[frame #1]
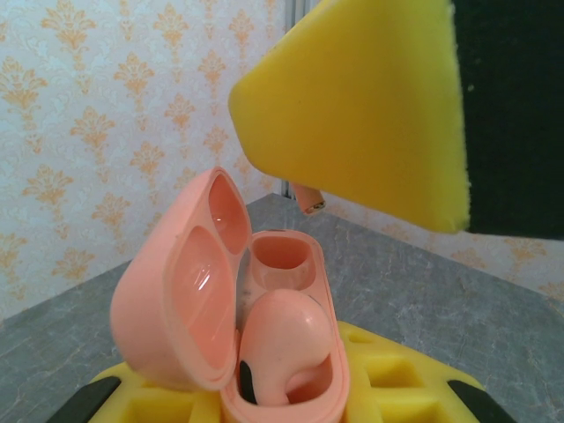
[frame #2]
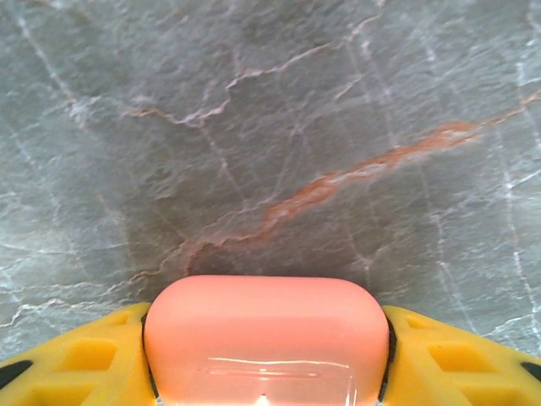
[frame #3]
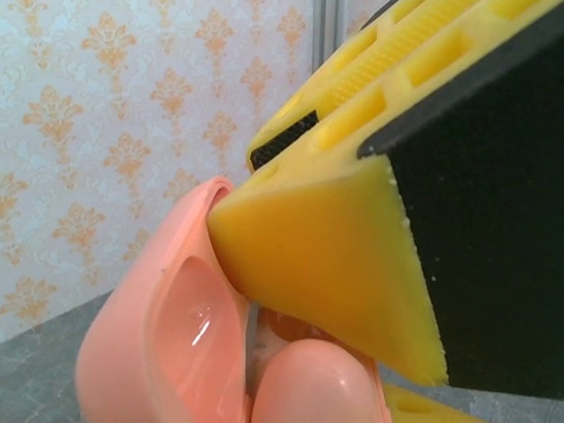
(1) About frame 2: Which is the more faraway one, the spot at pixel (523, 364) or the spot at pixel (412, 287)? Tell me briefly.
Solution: The spot at pixel (412, 287).
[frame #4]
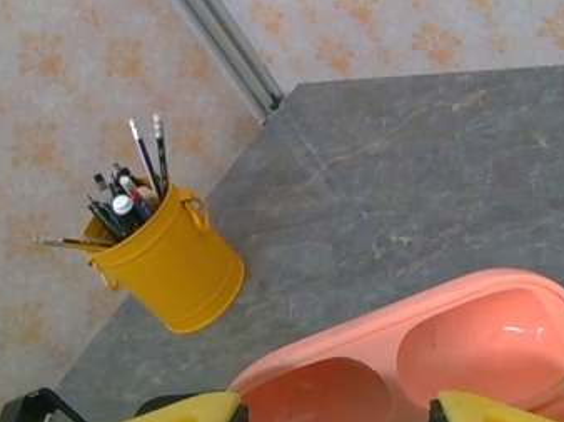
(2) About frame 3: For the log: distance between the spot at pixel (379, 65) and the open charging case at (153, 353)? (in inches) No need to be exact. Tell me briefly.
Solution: About 2 in apart.
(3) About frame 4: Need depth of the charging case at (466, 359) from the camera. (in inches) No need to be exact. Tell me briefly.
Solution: That's 4 in.
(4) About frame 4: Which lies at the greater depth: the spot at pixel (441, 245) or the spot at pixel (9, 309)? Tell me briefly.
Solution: The spot at pixel (9, 309) sits farther back.
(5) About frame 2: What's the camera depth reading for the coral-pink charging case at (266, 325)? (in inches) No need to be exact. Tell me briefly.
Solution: 3 in from the camera.
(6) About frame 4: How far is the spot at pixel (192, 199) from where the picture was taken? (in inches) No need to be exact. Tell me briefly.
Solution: Roughly 22 in.
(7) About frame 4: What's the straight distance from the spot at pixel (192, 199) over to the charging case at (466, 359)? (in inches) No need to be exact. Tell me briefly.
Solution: I'd say 19 in.
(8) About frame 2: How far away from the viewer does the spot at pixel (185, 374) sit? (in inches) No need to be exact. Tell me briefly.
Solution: It's 3 in away.
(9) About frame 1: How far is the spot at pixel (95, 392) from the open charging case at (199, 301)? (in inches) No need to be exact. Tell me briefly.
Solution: Best guess: 1 in.
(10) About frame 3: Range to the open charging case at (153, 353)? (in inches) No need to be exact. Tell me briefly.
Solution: Around 2 in.
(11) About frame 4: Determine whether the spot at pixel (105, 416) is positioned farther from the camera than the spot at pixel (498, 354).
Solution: yes
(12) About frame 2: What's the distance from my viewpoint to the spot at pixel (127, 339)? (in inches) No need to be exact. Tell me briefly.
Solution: The spot at pixel (127, 339) sits about 3 in away.
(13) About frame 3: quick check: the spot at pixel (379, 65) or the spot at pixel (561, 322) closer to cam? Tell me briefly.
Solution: Pretty sure it's the spot at pixel (561, 322).
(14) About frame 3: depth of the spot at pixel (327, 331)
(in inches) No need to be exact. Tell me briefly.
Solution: The depth is 3 in.
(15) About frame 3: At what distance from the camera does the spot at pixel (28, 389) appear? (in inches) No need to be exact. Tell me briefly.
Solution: About 17 in from the camera.
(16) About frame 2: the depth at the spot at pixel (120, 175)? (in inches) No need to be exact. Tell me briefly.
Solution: 3 in or so.
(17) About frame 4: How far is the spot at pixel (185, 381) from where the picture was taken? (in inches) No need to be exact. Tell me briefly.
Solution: Somewhere near 22 in.
